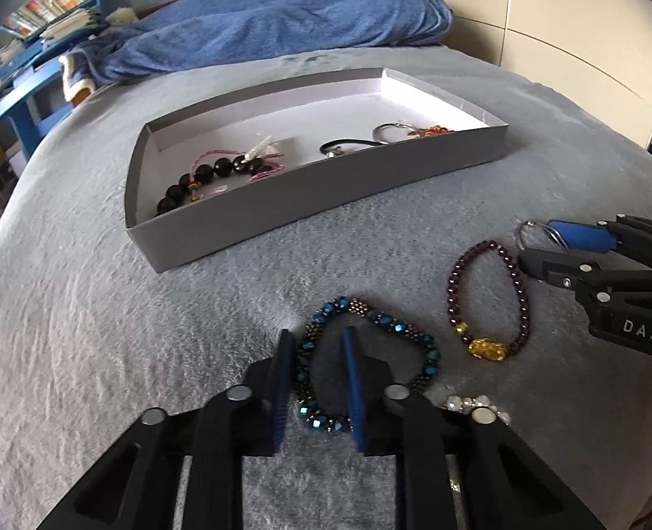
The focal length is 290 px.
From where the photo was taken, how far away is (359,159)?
151 millimetres

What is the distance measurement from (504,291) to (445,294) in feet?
0.12

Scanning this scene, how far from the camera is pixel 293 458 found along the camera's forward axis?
0.09 m

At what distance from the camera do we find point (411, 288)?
0.13m

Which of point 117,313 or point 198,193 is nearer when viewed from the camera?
point 117,313

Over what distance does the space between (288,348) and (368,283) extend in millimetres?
52

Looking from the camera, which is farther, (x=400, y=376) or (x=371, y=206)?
(x=371, y=206)

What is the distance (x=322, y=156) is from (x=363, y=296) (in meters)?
0.13

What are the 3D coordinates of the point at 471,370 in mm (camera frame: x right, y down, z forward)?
(62, 45, 105)

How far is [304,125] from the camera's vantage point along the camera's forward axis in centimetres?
25.5

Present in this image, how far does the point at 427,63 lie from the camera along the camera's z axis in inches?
21.60

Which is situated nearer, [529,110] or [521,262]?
[521,262]

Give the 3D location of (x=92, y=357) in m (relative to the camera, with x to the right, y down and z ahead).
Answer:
(-0.123, 0.049, 0.109)

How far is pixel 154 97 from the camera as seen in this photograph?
436 millimetres

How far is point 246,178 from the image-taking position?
0.19 m

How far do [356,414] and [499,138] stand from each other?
0.792ft

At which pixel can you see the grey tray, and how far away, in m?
(301,203), 0.156 m

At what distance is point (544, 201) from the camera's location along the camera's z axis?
18.3cm

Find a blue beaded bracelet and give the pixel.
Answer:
(380,321)
